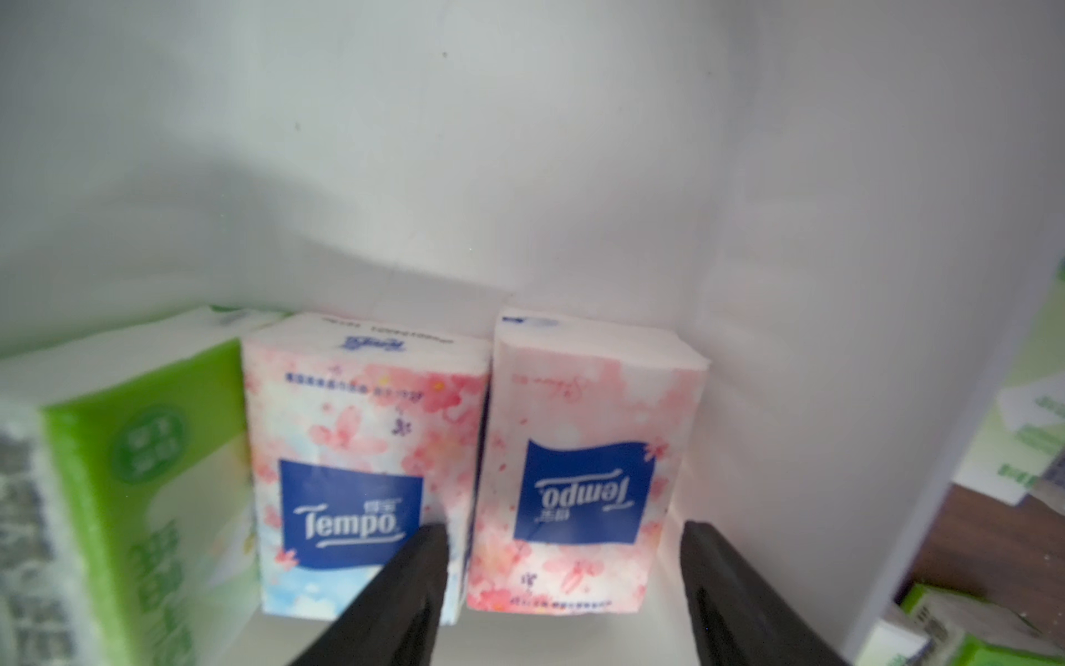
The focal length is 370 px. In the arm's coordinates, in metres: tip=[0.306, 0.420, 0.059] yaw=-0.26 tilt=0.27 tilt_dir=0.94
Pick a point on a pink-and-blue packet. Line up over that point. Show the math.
Pink-and-blue packet: at (356, 461)
Going straight down, the gripper lands at: (562, 550)
Offset right in the picture: about -0.046 m
Offset up in the picture: about 0.027 m
Picture right, in the arm's axes = (cos(yaw), sin(yaw)) = (cos(-0.26), sin(-0.26)) = (0.966, -0.257)
Picture up, in the arm's axes = (-sin(yaw), cos(yaw)) = (0.257, 0.966)
Move = offset right * picture right + offset up * picture up = -0.046 * (0.966, -0.257) + 0.027 * (0.257, 0.966) = (-0.037, 0.038) m
New position = tip + move = (0.306, 0.420) + (-0.037, 0.038) = (0.269, 0.458) m
Distance to move = sqrt((-0.037)^2 + 0.038^2) = 0.053 m
Lined up to begin with (within 0.02 m)? 0.053 >= 0.02, so no
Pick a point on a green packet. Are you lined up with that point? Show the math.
Green packet: at (144, 461)
Going straight down, the gripper lands at: (562, 550)
Offset right in the picture: about -0.076 m
Offset up in the picture: about 0.036 m
Picture right, in the arm's axes = (cos(yaw), sin(yaw)) = (cos(-0.26), sin(-0.26)) = (0.966, -0.257)
Picture up, in the arm's axes = (-sin(yaw), cos(yaw)) = (0.257, 0.966)
Move = offset right * picture right + offset up * picture up = -0.076 * (0.966, -0.257) + 0.036 * (0.257, 0.966) = (-0.064, 0.054) m
New position = tip + move = (0.306, 0.420) + (-0.064, 0.054) = (0.242, 0.474) m
Distance to move = sqrt((-0.064)^2 + 0.054^2) = 0.084 m
Lined up (within 0.02 m)? 0.084 >= 0.02, so no
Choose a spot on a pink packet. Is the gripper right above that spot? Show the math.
Pink packet: at (581, 478)
Going straight down, the gripper lands at: (562, 550)
Offset right in the picture: about 0.004 m
Offset up in the picture: about 0.021 m
Picture right, in the arm's axes = (cos(yaw), sin(yaw)) = (cos(-0.26), sin(-0.26)) = (0.966, -0.257)
Picture up, in the arm's axes = (-sin(yaw), cos(yaw)) = (0.257, 0.966)
Move = offset right * picture right + offset up * picture up = 0.004 * (0.966, -0.257) + 0.021 * (0.257, 0.966) = (0.009, 0.019) m
New position = tip + move = (0.306, 0.420) + (0.009, 0.019) = (0.315, 0.439) m
Distance to move = sqrt(0.009^2 + 0.019^2) = 0.021 m
Lined up (within 0.02 m)? 0.021 >= 0.02, so no
